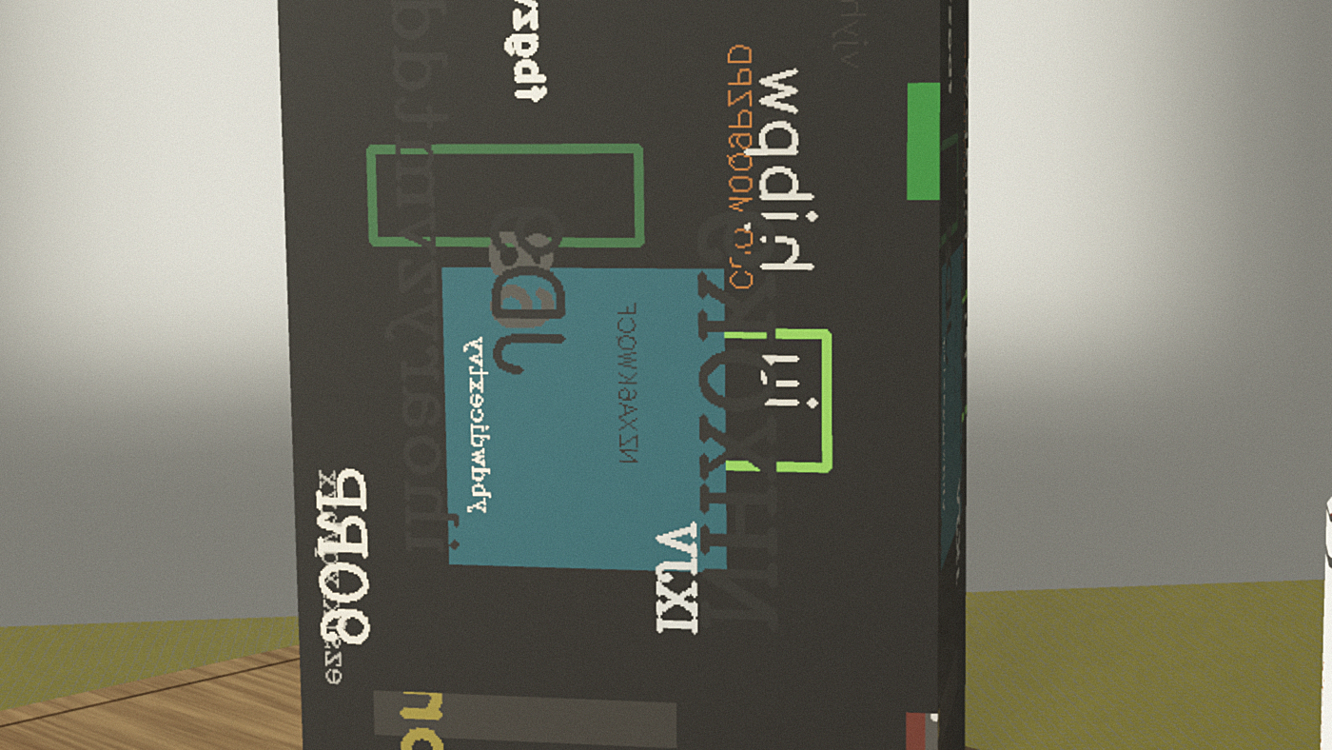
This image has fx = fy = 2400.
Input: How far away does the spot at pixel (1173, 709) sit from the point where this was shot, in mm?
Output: 4240
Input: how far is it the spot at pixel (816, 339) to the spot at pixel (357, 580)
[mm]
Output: 85
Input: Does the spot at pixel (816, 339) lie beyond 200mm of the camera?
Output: yep
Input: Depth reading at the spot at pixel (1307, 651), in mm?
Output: 4627
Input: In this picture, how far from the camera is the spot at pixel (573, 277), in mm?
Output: 374
